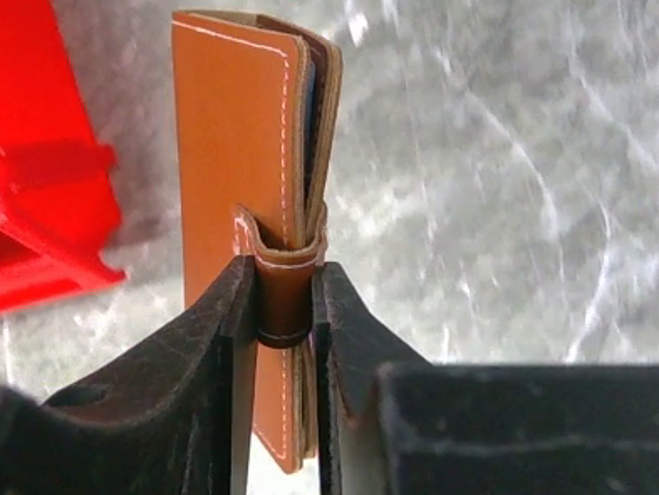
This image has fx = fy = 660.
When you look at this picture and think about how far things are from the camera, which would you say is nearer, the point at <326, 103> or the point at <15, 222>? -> point at <326, 103>
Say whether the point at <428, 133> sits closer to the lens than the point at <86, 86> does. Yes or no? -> Yes.
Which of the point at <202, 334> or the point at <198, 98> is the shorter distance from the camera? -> point at <202, 334>
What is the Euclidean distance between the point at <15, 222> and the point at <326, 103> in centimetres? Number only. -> 15.6
